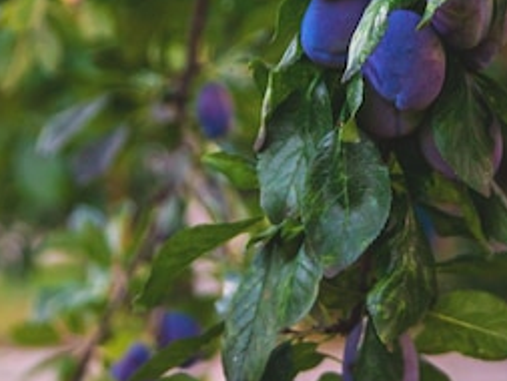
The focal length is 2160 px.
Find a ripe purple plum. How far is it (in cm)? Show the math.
Location: (407, 63)
Endpoints: (405, 11), (407, 109)
Span in pixels = sqrt((407 - 405)^2 + (109 - 11)^2) = 98 px
Real span: about 4.0 cm
Depth = focal length * real span / span in pixels = 2160 * 4.0 / 98 = 88.2 cm
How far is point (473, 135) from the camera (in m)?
0.89
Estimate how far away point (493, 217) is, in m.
0.95
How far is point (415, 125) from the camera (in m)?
0.90
